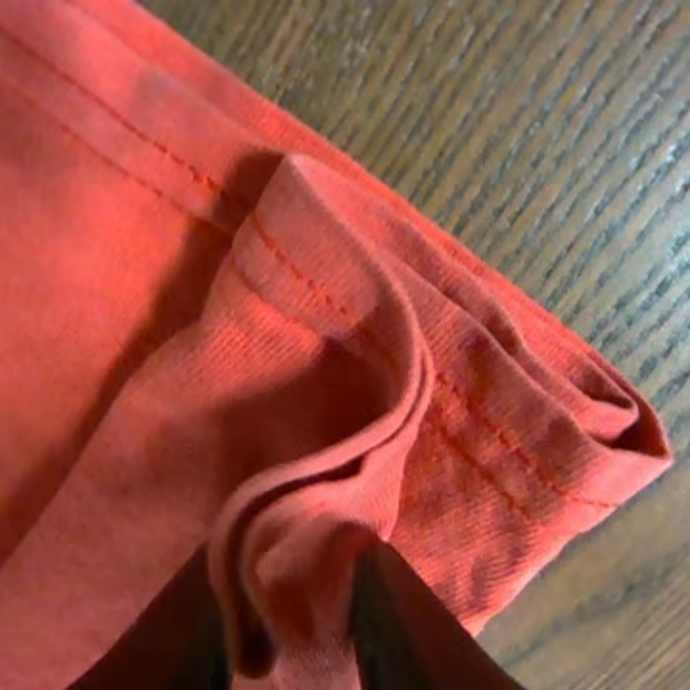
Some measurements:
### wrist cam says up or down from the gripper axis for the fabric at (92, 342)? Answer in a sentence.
From the wrist cam's viewpoint, getting the tool on the fabric at (92, 342) means going up.

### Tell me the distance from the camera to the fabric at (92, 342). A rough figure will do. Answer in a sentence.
Measured from the camera, the fabric at (92, 342) is 4 in away.

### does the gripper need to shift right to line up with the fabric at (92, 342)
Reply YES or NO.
NO

